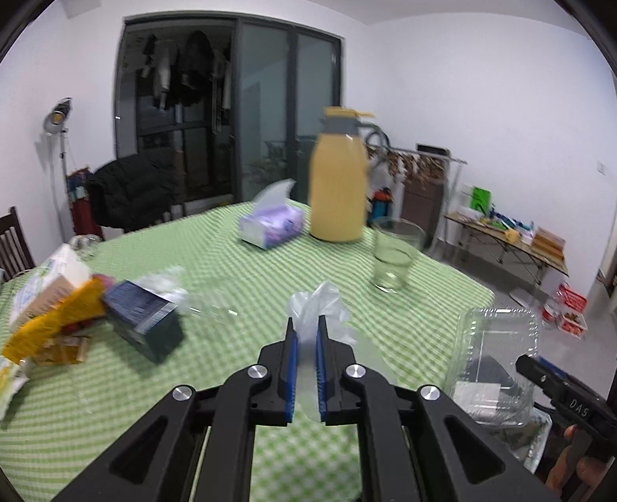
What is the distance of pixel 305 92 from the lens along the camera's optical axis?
215.2 centimetres

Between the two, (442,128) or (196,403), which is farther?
(442,128)

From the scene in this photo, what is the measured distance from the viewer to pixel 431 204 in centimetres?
196.1

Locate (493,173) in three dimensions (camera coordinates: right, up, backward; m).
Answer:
(1.642, 0.709, -1.627)

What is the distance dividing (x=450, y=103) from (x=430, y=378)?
98.88 inches

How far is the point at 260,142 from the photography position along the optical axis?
2.123m

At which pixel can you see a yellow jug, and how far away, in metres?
[338, 183], 0.510 metres

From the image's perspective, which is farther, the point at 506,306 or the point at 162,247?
the point at 506,306

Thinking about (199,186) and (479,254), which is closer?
(479,254)

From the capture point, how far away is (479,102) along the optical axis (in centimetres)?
149.3

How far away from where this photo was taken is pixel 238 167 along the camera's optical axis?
2090mm

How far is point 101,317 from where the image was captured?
0.287m

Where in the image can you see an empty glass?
[393,258]

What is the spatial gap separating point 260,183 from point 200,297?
210.7 centimetres

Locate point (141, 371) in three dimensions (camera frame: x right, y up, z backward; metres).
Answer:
(-0.204, -0.143, -0.218)

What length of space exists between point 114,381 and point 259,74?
2.433 meters

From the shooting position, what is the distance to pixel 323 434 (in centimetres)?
17.8

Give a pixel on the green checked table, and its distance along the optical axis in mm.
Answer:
(212, 266), 451 mm

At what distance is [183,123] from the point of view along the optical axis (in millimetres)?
2821

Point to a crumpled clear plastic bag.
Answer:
[319, 310]

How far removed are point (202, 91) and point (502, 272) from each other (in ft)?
13.332
